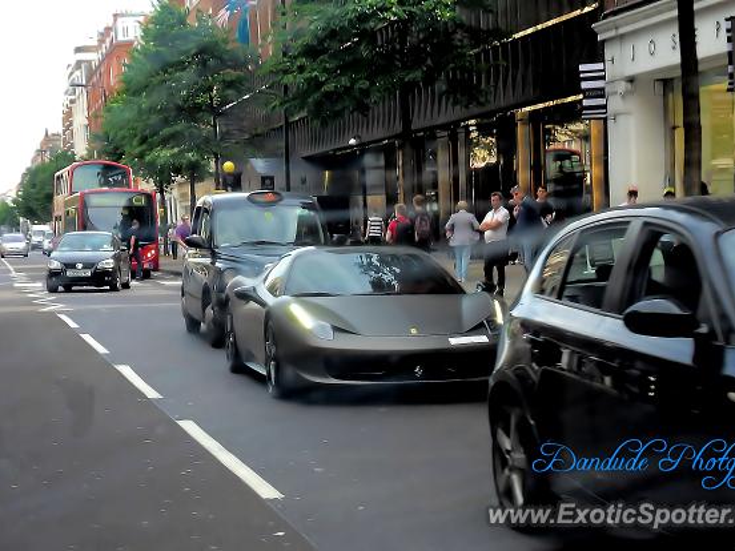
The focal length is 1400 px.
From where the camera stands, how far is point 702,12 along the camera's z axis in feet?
75.9

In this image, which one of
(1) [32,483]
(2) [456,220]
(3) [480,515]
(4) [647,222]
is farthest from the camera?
(2) [456,220]

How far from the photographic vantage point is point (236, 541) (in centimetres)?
599

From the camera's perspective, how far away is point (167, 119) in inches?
2017

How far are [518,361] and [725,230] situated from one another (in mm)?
1398

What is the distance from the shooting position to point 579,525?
535 centimetres

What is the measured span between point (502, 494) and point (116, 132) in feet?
163

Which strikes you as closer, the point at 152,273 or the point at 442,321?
the point at 442,321

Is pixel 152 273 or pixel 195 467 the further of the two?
pixel 152 273

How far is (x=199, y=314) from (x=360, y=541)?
11.0 metres

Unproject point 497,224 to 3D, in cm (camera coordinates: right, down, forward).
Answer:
(211, -83, 2282)

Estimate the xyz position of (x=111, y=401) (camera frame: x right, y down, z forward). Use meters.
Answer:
(-2.04, 1.00, 11.21)

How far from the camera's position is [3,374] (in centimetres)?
1347

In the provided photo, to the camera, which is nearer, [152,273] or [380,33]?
[380,33]

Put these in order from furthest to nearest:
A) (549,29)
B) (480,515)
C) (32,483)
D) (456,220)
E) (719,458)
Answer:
(549,29)
(456,220)
(32,483)
(480,515)
(719,458)

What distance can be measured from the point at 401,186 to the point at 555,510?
3719cm

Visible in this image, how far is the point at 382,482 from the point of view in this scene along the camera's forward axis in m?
7.32

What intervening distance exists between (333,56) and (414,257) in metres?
14.3

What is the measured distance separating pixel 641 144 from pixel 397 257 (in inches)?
596

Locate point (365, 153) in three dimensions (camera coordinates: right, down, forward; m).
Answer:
(-0.07, -4.10, 47.32)

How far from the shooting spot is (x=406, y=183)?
132 ft

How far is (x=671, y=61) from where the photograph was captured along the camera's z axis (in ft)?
79.5

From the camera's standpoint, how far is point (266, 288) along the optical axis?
1208cm
